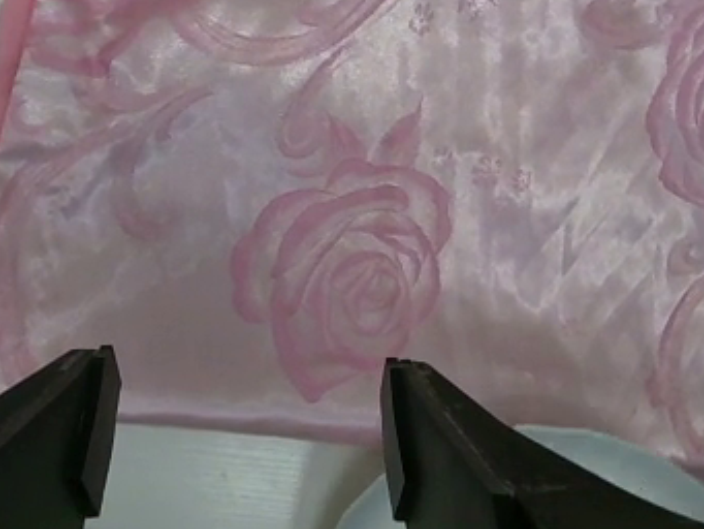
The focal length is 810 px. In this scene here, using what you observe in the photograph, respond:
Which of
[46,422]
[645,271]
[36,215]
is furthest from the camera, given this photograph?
[645,271]

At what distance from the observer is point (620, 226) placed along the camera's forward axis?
430 millimetres

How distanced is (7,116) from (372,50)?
0.515 ft

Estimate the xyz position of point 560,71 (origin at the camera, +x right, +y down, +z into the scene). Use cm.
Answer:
(9.8, -9.1, 39.6)

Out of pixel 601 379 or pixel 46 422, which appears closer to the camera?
pixel 46 422

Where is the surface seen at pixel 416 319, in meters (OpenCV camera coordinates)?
(0.030, 0.027, 0.399)

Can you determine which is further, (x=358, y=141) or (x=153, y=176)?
(x=358, y=141)

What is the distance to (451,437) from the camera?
4.08 inches

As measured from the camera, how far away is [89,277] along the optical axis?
1.075ft

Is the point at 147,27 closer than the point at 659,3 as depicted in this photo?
Yes

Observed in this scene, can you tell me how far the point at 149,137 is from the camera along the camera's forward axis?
0.328 m

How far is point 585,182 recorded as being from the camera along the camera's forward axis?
0.415 metres

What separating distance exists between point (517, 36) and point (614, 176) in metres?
0.091

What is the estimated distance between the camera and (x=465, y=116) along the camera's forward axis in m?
0.383

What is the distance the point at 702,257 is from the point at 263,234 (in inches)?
10.16

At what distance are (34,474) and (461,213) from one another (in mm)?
309

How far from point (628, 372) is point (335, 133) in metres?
0.221

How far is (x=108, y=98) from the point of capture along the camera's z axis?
318 mm

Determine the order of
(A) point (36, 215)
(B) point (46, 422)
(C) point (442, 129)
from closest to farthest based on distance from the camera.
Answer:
(B) point (46, 422) < (A) point (36, 215) < (C) point (442, 129)

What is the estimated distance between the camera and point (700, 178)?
17.77 inches

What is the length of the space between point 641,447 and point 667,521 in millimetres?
411

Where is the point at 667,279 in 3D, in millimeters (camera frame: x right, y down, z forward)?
(171, 9, 458)

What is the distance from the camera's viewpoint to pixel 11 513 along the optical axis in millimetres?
99
